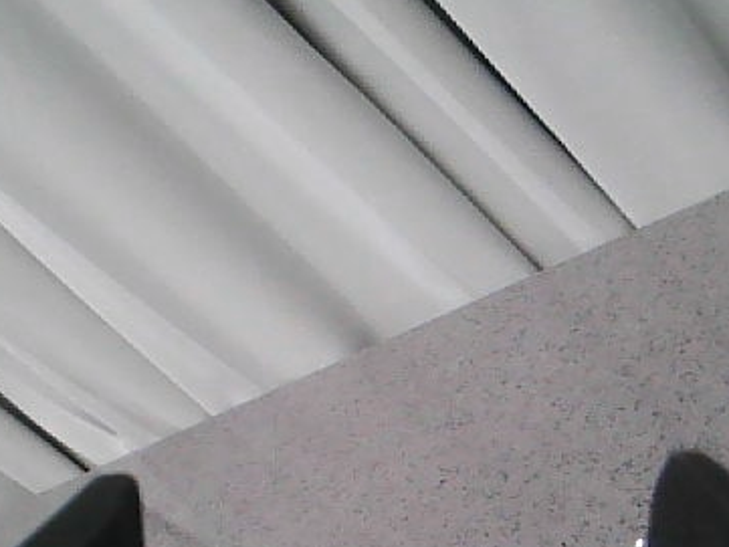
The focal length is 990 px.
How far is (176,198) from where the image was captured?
724 mm

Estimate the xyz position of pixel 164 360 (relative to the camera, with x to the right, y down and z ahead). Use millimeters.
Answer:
(-170, 74, 850)

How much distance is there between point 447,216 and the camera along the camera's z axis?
644 mm

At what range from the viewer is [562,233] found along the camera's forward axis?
2.042ft

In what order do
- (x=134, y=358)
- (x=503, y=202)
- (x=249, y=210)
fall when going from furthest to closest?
(x=134, y=358) → (x=249, y=210) → (x=503, y=202)

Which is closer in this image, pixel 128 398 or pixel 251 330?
pixel 251 330

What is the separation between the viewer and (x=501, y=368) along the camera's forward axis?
1.947 ft

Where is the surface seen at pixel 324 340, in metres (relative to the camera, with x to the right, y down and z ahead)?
(-0.031, 0.052, 0.772)

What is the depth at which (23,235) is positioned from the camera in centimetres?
77.8

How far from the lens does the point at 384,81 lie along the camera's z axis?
0.60 m

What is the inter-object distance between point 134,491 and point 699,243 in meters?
0.48

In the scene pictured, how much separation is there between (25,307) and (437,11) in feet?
1.58

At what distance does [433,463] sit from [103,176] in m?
0.32

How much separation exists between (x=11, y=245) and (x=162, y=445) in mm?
236

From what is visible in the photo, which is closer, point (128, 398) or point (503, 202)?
point (503, 202)

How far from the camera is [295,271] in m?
0.75

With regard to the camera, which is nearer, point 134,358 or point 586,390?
point 586,390

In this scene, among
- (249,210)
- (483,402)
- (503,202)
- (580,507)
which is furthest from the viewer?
(249,210)

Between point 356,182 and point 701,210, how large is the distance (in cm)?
21.8

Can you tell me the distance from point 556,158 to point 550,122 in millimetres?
31

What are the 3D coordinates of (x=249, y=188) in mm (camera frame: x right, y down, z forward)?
(-82, -61, 710)

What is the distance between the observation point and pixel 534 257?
0.65 meters

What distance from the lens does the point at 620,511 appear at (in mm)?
435
